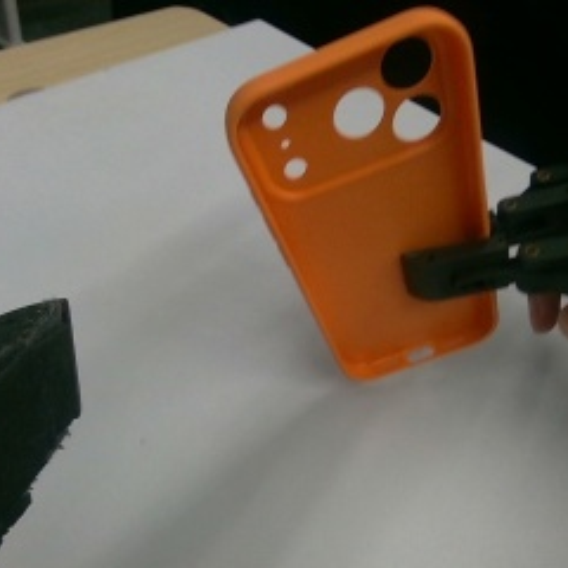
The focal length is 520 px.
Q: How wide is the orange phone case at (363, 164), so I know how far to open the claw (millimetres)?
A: about 77 millimetres
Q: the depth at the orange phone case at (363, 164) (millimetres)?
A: about 178 millimetres
